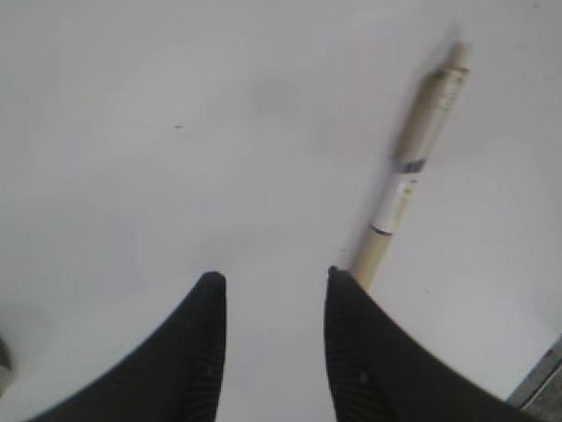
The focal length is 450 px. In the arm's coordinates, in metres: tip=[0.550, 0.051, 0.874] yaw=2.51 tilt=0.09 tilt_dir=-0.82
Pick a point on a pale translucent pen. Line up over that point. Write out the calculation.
Pale translucent pen: pixel (439, 91)
Spot straight below the gripper: (292, 171)
Offset right in the image ≈ 0.063 m
Offset up in the image ≈ 0.041 m
Image right, in the arm's axes = (cos(yaw), sin(yaw)) = (cos(2.51), sin(2.51)) = (-0.807, 0.590)
Image up, in the arm's axes = (-sin(yaw), cos(yaw)) = (-0.590, -0.807)
Move = offset right · image right + offset up · image up = 0.063 · (-0.807, 0.590) + 0.041 · (-0.590, -0.807) = (-0.075, 0.004) m
New position = tip + move = (0.550, 0.051) + (-0.075, 0.004) = (0.475, 0.055) m
Length of the move = √((-0.075)² + 0.004²) = 0.075 m
Lined up before the move (within 0.02 m)? 0.075 ≥ 0.02, so no
